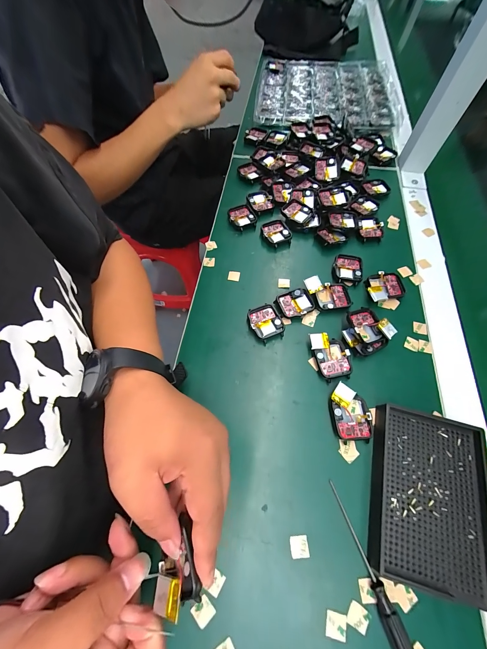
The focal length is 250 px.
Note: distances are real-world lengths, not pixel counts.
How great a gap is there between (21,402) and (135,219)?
572mm

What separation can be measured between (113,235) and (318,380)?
0.980 ft

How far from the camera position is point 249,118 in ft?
1.706

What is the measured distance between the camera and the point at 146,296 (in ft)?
0.920

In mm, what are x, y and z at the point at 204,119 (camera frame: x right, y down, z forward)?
(-66, -355, 438)

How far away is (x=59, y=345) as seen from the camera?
0.182 meters

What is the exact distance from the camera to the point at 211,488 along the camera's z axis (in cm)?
16.3

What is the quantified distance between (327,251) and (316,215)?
6.3 cm

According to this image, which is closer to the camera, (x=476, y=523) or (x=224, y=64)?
(x=476, y=523)

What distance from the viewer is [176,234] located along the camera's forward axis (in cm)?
65.1

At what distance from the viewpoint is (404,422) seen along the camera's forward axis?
25.3 cm

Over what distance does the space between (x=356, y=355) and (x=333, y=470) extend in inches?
4.88

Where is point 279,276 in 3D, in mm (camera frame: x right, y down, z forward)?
(50, -67, 355)

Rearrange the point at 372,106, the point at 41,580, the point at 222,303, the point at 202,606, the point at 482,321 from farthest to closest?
1. the point at 482,321
2. the point at 372,106
3. the point at 222,303
4. the point at 202,606
5. the point at 41,580

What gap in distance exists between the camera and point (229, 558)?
221 mm

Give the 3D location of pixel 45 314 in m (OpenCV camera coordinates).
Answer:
(-0.135, -0.007, 0.173)

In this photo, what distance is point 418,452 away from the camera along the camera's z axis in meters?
0.242

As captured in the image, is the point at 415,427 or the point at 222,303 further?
the point at 222,303

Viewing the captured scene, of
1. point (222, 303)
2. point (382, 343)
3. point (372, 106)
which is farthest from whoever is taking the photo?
point (372, 106)

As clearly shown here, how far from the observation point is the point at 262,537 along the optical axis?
0.227 metres

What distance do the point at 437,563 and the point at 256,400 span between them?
0.196 meters

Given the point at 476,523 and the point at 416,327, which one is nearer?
the point at 476,523

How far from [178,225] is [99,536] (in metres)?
0.596
